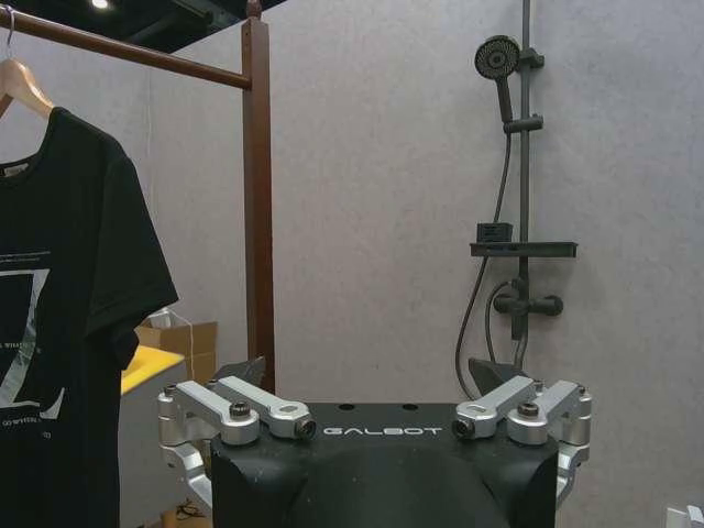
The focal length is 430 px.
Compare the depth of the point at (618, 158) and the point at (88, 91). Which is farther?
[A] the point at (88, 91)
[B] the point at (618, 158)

[A] the point at (88, 91)

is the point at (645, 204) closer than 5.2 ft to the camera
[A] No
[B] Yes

[B] Yes

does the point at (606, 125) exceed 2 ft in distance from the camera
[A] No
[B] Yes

[B] Yes

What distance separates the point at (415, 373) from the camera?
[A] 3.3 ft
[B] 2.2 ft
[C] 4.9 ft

[C] 4.9 ft

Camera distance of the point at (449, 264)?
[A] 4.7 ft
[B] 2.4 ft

[A] 4.7 ft

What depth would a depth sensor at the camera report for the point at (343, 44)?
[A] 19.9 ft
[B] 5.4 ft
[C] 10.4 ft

[B] 5.4 ft

